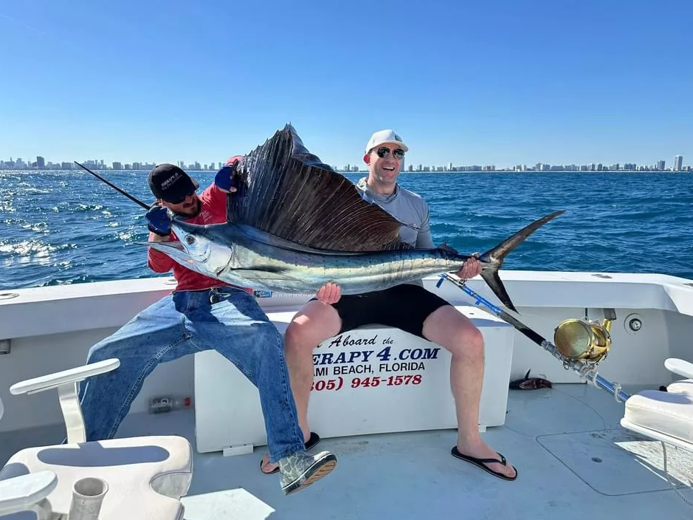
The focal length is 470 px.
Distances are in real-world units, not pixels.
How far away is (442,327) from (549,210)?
43.9ft

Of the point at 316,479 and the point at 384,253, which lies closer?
the point at 316,479

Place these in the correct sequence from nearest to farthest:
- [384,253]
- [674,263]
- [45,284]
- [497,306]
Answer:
[384,253] < [497,306] < [45,284] < [674,263]

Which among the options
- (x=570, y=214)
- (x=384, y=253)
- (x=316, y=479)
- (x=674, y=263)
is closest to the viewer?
(x=316, y=479)

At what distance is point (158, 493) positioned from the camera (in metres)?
1.20

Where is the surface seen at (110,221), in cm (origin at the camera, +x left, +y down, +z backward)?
(579, -93, -1150)

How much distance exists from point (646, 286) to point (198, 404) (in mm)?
2504

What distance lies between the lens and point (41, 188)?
2988 centimetres

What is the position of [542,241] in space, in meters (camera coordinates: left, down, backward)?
(-3.76, -0.35, -9.05)

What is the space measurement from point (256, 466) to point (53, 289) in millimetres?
1352

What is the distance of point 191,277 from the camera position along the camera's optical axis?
206cm

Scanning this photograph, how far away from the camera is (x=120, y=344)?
1.72m

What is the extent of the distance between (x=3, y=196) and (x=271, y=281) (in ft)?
91.2

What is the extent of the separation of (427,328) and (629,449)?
3.56ft

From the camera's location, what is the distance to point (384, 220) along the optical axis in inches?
75.5

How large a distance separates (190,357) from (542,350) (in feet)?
6.60

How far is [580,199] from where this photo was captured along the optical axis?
18.0 metres

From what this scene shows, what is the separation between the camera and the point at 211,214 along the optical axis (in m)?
2.07

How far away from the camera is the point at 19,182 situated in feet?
144

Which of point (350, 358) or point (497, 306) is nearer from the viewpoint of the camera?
point (350, 358)

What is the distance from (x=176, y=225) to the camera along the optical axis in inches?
62.3

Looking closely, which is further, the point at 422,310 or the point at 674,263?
the point at 674,263

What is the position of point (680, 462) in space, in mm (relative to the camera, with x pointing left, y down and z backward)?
(-1450, 881, -2053)
